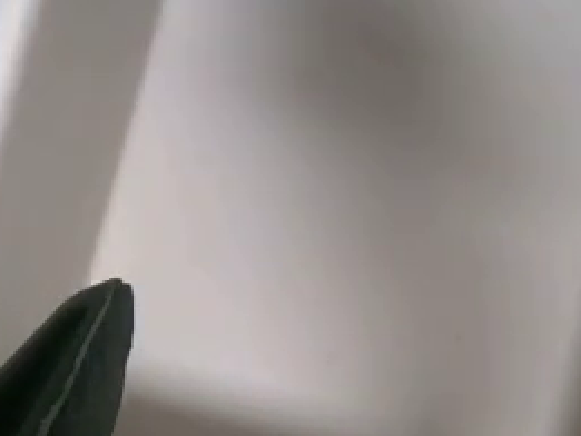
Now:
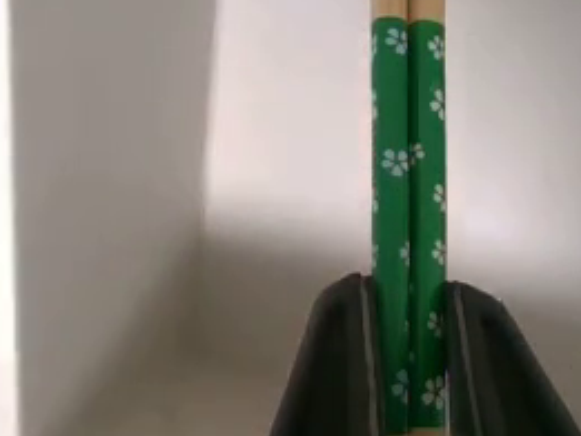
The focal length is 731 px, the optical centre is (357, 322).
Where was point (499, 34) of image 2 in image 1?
[293, 243]
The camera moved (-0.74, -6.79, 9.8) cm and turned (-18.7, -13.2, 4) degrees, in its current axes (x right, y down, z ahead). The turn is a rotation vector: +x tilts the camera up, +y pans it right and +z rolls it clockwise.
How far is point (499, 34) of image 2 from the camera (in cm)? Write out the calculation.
Match in image 1: (293, 243)
Lens distortion: small
With the camera's turn undone = (293, 243) rotated by (18.7, 13.2, -4) degrees = (451, -20)
Shift in y = -20 − 34 = -54 px
Pixels from centre = -20 − 322 = -342 px
Depth = (focal length × move down − pixels from centre × move ahead) / shift = (731 × (-6.79) − (-342) × 9.8) / (-54) = (-4963.49 − (-3351.6)) / (-54) = -1611.89 / (-54) = 29.8 cm
